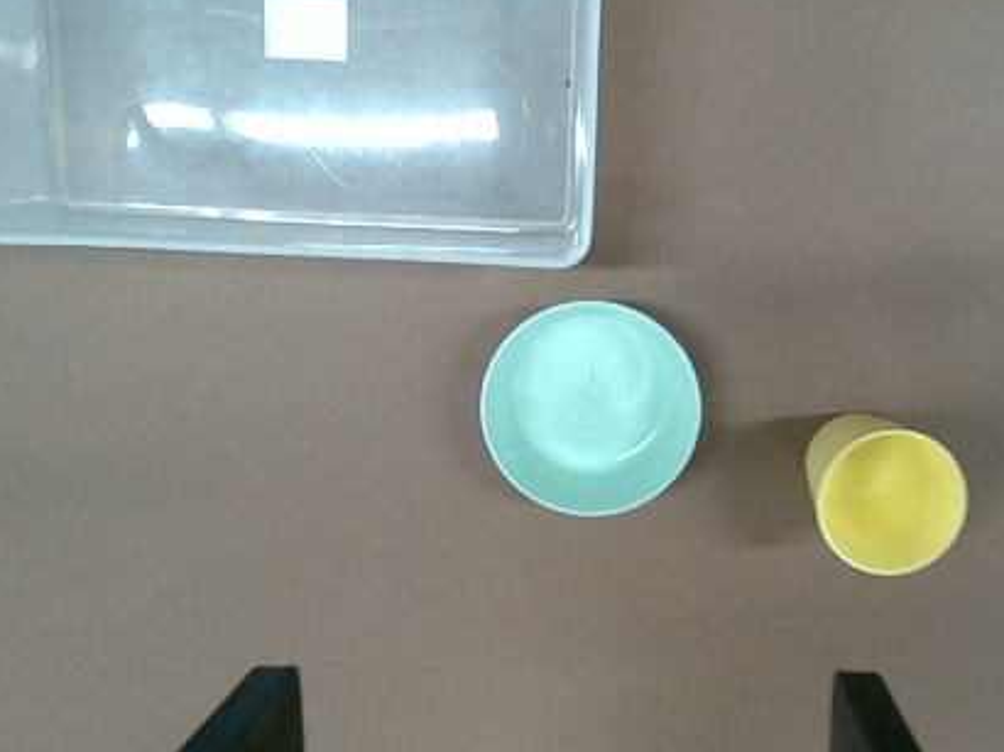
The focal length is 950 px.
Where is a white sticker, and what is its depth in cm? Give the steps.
Pixel: (304, 20)
Edge pixels: (265, 25), (348, 25)
Size in pixels = 348 - 265 = 83 px
Actual size ≈ 4.6 cm
Distance = focal length · actual size / size in pixels = 950 · 4.6 / 83 = 52.7 cm
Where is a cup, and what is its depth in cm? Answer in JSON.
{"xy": [887, 486], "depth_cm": 54.7}
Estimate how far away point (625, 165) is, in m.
0.532
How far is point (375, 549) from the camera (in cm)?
57.5
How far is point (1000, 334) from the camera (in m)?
0.550
